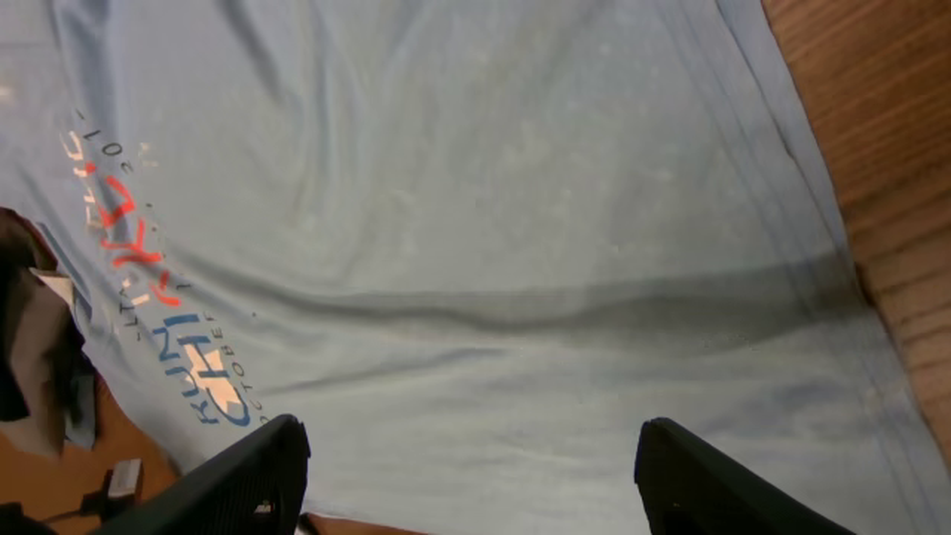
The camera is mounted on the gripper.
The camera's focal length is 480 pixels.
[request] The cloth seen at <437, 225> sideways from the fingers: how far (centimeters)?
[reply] Left by 1.8 cm
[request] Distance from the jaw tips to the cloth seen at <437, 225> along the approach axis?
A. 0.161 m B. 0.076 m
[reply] A
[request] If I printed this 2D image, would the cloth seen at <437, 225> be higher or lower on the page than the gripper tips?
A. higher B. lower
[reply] A
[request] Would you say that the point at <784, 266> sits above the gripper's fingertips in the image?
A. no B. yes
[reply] B
